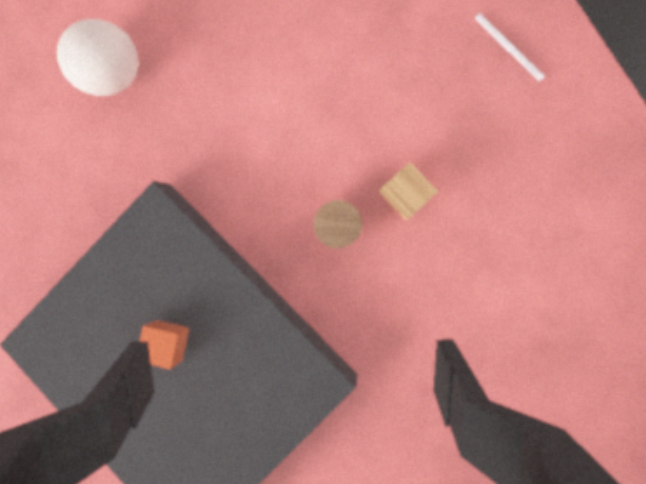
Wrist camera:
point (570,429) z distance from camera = 365 mm.
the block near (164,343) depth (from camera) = 340 mm.
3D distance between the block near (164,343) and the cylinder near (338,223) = 148 mm.
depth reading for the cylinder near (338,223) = 350 mm.
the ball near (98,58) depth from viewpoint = 338 mm.
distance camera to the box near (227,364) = 357 mm.
